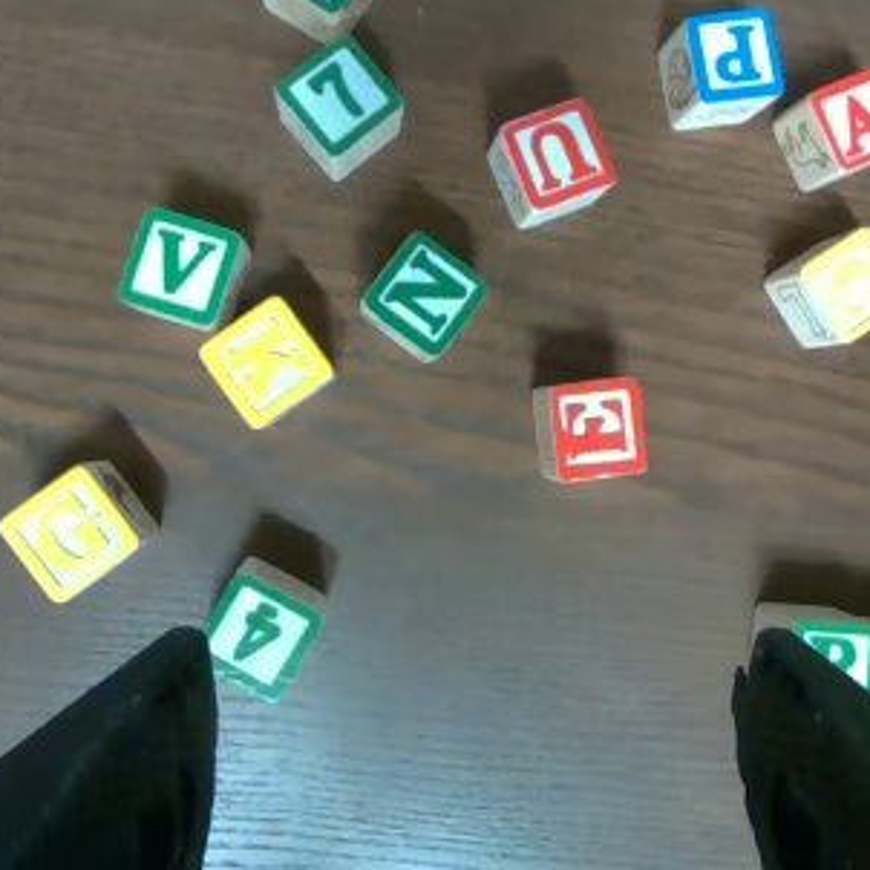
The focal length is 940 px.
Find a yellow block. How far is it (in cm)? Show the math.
Location: (263, 355)
Opposite edges: (236, 320), (296, 405)
Apparent span = √((296 - 236)² + (405 - 320)²) = 104 px
True span ≈ 3.1 cm
Depth = focal length × true span / apparent span = 940 × 3.1 / 104 = 28.0 cm
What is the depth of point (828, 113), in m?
0.312
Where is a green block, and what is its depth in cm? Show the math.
Location: (422, 298)
Opposite edges: (395, 337), (455, 257)
Apparent span = √((455 - 395)² + (337 - 257)²) = 100 px
True span ≈ 3.1 cm
Depth = focal length × true span / apparent span = 940 × 3.1 / 100 = 29.1 cm
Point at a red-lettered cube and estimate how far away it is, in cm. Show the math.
Location: (551, 159)
Opposite edges: (532, 116), (571, 212)
Apparent span = √((571 - 532)² + (212 - 116)²) = 104 px
True span ≈ 3.3 cm
Depth = focal length × true span / apparent span = 940 × 3.3 / 104 = 29.8 cm
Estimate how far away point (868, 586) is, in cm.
33.4
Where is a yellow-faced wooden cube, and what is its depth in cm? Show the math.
Location: (82, 522)
Opposite edges: (46, 486), (108, 569)
Apparent span = √((108 - 46)² + (569 - 486)²) = 104 px
True span ≈ 3.0 cm
Depth = focal length × true span / apparent span = 940 × 3.0 / 104 = 27.1 cm
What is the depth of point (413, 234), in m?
0.323
